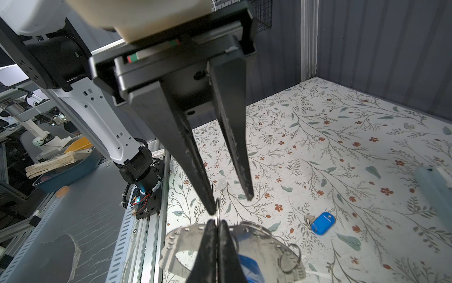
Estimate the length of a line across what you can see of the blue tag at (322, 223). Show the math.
Actual span ~ 4.8 cm
Edges: (314, 232), (331, 214)
Span in the image = sqrt((331 - 314)**2 + (232 - 214)**2) = 25 px
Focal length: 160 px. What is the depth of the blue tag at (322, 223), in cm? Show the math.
Depth = focal length * actual span / span in the image = 160 * 4.8 / 25 = 30.7 cm
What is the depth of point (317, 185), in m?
0.35
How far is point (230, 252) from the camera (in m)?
0.07
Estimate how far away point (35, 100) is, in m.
0.65
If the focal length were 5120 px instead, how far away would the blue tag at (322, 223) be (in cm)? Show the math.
Depth = focal length * actual span / span in the image = 5120 * 4.8 / 25 = 983.0 cm
